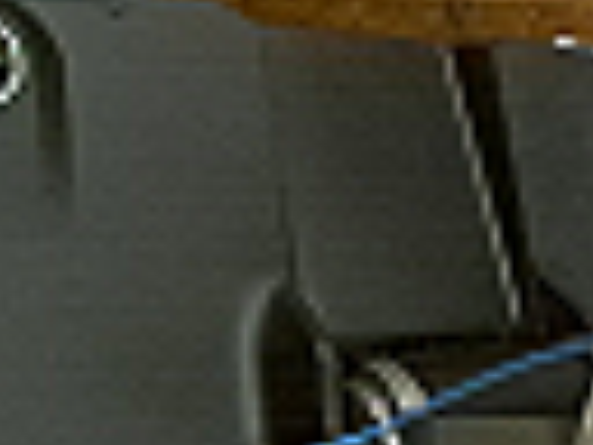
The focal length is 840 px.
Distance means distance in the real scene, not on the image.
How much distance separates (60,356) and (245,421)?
0.342ft

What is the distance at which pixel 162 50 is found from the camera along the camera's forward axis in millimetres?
529

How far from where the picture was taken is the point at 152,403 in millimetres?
466

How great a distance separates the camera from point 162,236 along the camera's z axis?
0.497m

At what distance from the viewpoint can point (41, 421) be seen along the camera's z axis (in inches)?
17.68

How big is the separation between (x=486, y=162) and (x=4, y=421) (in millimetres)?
382

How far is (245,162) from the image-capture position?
527 millimetres

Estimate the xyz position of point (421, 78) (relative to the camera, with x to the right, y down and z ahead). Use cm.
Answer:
(10.0, -11.4, 66.2)

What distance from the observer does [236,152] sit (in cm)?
52.6

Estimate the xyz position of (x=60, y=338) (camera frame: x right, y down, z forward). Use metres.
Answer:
(-0.123, 0.062, 0.465)

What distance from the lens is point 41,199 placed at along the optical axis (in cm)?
48.3

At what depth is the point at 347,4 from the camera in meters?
0.916

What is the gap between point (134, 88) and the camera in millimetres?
517

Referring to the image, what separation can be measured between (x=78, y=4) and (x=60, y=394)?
22.5cm

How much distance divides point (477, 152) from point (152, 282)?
28.7cm

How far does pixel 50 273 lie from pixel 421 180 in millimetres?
279

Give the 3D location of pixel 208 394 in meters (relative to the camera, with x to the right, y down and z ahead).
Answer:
(-0.047, 0.096, 0.476)

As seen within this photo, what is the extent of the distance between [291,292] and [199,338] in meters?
0.061
